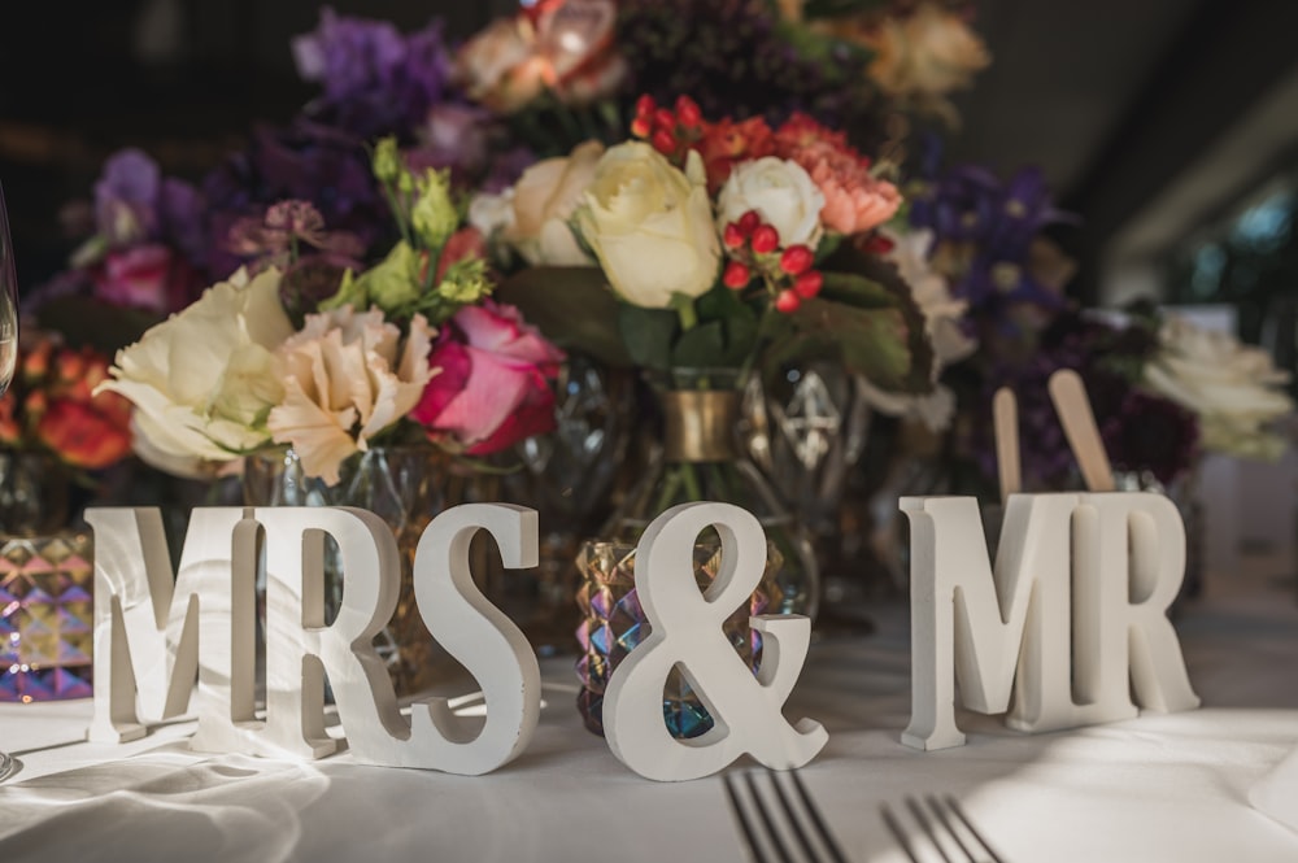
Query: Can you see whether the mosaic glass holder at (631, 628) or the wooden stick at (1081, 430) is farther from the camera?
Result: the wooden stick
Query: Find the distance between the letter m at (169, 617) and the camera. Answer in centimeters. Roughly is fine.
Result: approx. 75 centimeters
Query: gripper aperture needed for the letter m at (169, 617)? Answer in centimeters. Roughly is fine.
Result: approx. 7 centimeters
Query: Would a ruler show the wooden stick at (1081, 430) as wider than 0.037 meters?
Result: no
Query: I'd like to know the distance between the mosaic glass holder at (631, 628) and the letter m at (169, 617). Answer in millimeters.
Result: approx. 212 millimeters
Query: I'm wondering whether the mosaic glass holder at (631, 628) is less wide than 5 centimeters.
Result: no
